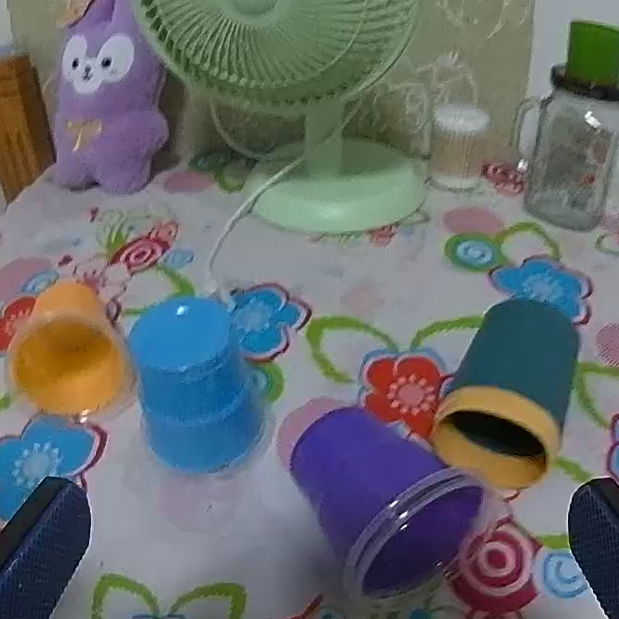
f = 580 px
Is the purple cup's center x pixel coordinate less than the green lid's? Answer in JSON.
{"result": "yes"}
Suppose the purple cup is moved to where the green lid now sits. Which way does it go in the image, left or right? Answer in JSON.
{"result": "right"}
